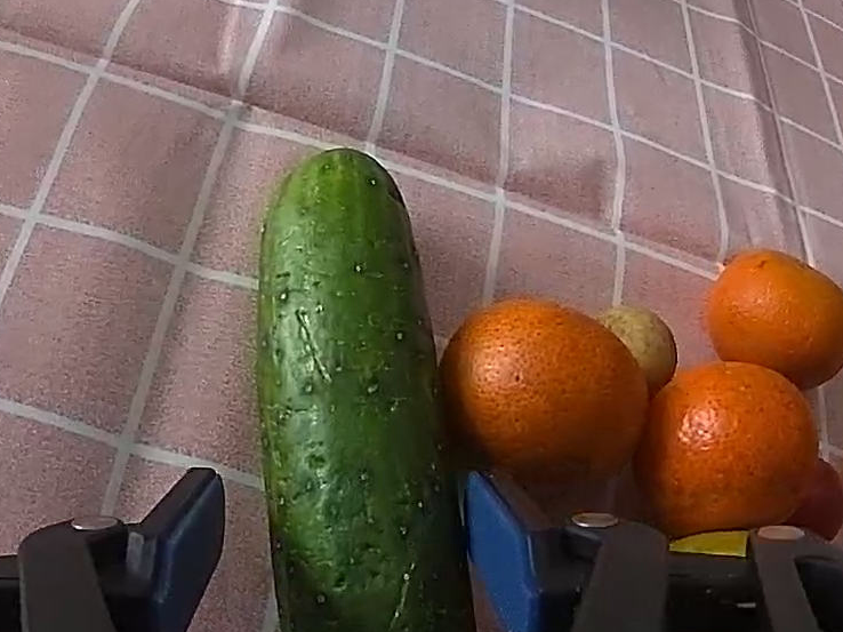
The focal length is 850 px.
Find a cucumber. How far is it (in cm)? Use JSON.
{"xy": [368, 544], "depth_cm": 14.5}
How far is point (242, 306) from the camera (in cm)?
19.8
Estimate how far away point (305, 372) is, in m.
0.163
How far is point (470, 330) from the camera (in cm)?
17.4
